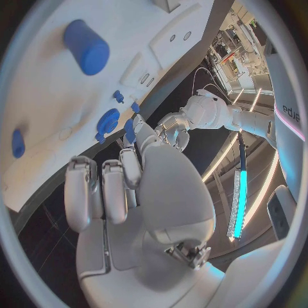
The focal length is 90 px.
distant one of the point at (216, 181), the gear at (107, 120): the point at (216, 181)
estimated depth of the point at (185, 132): 25.4 centimeters
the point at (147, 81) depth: 18.6 centimeters
